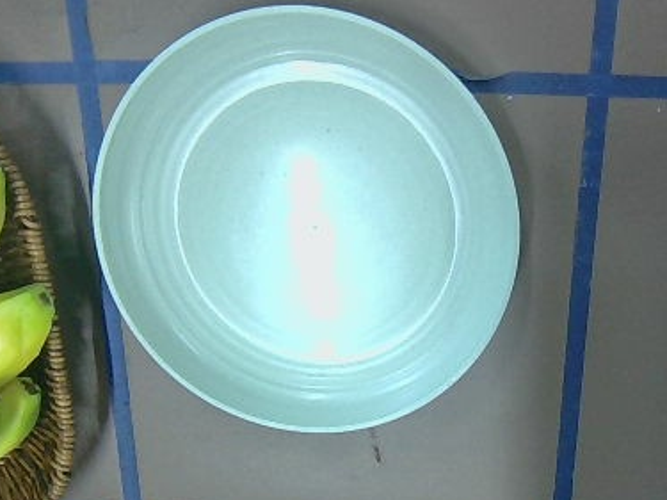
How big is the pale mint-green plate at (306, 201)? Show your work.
Real span ≈ 19.5 cm
Edges: (95, 219), (518, 219)
Span in the image = 518 − 95 = 423 px
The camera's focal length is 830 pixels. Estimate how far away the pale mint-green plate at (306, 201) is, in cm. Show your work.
Distance from the camera = focal length × real span / span in the image = 830 × 19.5 / 423 = 38.3 cm
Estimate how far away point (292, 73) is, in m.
0.37
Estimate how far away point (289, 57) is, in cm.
36.8
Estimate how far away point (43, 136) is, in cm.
39.6
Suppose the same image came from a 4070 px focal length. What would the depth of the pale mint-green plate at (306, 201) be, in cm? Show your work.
Distance from the camera = focal length × real span / span in the image = 4070 × 19.5 / 423 = 187.6 cm
